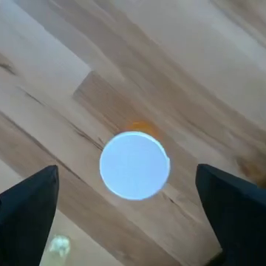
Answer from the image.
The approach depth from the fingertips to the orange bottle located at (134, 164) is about 4.1 cm.
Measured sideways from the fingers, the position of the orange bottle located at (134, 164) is 0.6 cm to the right.
